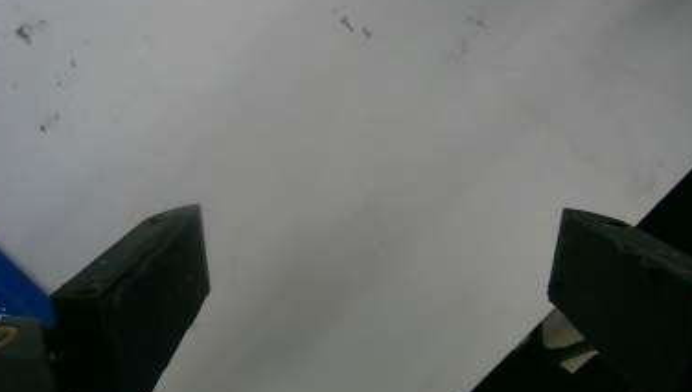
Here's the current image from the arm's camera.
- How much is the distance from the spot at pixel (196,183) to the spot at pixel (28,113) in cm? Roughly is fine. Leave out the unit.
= 8
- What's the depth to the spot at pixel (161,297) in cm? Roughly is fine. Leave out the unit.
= 7
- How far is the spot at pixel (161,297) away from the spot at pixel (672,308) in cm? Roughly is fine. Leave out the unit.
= 9
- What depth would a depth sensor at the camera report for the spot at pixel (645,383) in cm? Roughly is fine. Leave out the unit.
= 7
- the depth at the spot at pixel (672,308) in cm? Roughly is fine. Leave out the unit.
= 6
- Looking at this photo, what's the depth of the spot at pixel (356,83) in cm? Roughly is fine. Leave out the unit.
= 20
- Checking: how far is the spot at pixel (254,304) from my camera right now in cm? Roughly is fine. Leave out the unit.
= 19
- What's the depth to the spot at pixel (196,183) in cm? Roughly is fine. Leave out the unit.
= 19
